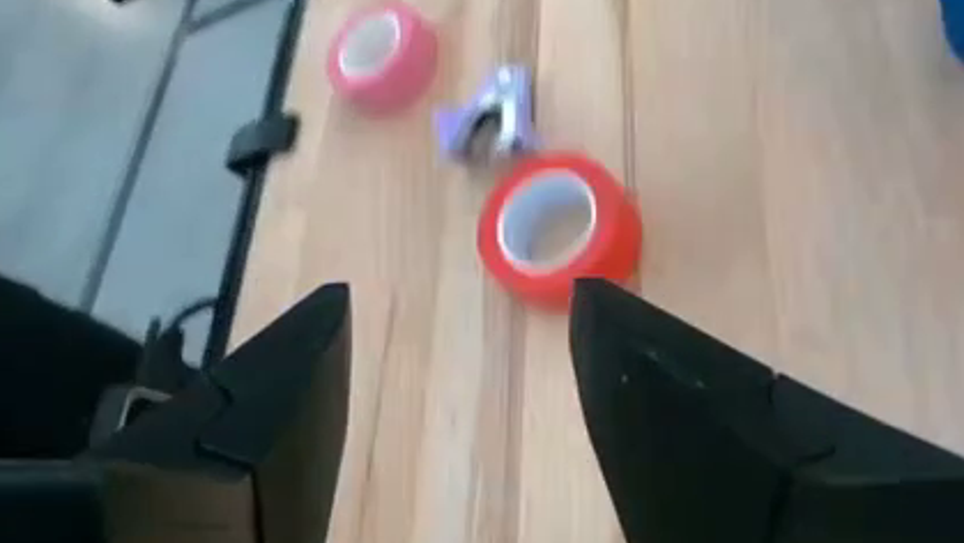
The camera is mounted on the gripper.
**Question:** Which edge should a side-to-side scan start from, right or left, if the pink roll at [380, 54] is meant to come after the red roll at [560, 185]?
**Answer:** Right.

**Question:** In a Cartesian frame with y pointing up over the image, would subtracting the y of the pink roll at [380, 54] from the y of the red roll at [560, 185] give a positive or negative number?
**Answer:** Negative.

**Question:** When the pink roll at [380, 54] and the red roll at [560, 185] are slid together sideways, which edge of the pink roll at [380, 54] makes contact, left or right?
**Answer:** Right.

